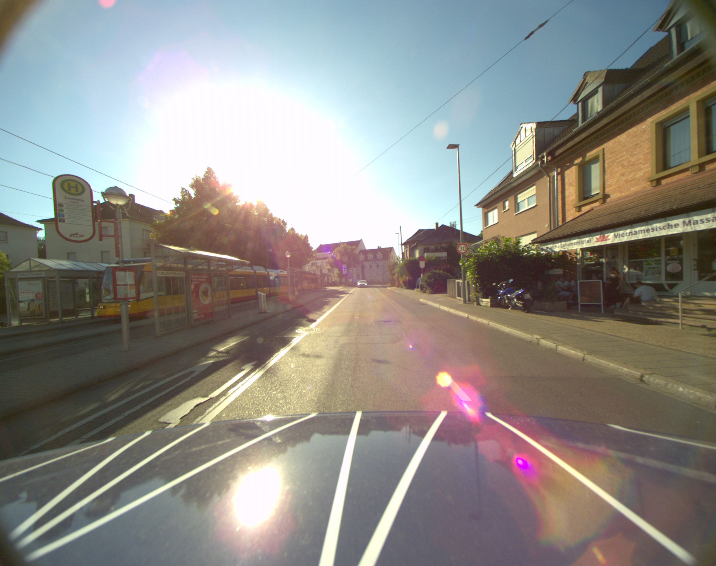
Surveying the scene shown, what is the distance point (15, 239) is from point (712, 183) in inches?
2457

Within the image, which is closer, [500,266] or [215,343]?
[215,343]

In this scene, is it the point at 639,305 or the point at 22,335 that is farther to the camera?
the point at 22,335

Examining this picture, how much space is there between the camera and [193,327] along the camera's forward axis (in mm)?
8687

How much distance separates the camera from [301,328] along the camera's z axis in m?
9.38

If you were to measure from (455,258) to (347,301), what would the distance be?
89.8 ft

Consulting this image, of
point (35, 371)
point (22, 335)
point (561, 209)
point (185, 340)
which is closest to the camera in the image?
point (35, 371)

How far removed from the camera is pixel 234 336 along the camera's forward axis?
27.7ft

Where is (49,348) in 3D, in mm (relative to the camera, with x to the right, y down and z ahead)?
(-8921, 1811, 7236)

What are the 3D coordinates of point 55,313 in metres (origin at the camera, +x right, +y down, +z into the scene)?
(-16.71, 1.53, 13.81)

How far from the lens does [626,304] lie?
8872 mm

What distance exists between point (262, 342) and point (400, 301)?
1318cm

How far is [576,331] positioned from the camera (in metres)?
6.88

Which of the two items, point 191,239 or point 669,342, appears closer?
point 669,342

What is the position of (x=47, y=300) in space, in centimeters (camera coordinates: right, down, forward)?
(-1488, 71, 1199)

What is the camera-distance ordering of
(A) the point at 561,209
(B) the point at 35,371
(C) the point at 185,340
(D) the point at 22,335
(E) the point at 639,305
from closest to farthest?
(B) the point at 35,371 → (C) the point at 185,340 → (E) the point at 639,305 → (D) the point at 22,335 → (A) the point at 561,209

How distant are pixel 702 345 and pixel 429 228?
4858 centimetres

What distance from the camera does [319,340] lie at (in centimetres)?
730

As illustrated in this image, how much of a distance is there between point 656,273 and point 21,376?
17.4 metres

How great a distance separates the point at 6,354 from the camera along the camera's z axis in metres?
6.58

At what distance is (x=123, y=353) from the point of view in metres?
5.67

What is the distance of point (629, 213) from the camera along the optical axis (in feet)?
27.9

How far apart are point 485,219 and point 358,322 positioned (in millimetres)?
16659
